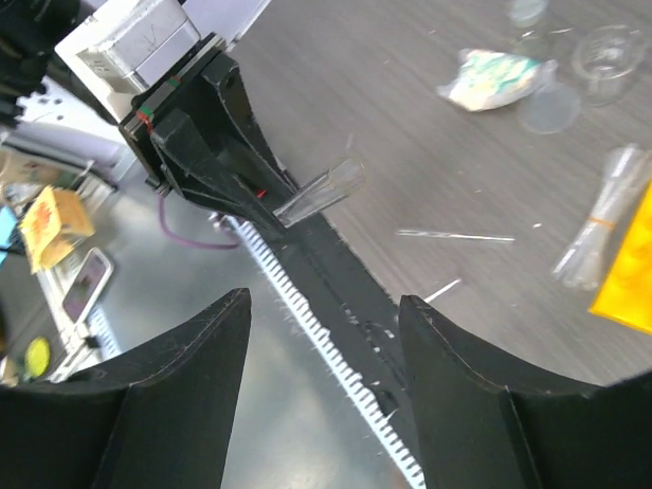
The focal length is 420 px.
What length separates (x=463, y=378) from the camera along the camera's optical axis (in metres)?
0.075

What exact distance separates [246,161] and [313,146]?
0.367m

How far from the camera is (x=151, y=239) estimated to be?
0.772 metres

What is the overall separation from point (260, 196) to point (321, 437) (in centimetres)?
39.7

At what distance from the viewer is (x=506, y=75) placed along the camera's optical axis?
493 mm

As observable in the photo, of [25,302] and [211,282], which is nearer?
[211,282]

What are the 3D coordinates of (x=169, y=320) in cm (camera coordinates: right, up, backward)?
(-27.2, -13.2, -72.0)

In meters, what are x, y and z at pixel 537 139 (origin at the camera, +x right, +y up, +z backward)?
(0.252, 0.126, -0.490)

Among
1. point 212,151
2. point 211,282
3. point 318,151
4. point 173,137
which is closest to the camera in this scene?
point 173,137

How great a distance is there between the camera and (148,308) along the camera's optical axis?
0.747 metres

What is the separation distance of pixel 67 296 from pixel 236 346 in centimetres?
87.4

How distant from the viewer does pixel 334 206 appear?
0.604m

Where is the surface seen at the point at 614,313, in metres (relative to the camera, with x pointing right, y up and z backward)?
(0.297, -0.071, -0.419)

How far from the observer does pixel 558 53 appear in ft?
1.615

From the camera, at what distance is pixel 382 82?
59.6cm

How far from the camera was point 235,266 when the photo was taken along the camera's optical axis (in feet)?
2.204

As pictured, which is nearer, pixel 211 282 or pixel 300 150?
pixel 300 150

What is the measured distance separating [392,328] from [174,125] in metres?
0.397

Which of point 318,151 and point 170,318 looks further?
point 170,318

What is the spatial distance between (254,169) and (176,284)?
0.503 meters

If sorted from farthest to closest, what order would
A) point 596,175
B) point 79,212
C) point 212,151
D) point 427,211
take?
point 79,212
point 427,211
point 596,175
point 212,151

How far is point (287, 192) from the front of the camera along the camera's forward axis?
0.292 m

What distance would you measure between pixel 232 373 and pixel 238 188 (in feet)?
0.558
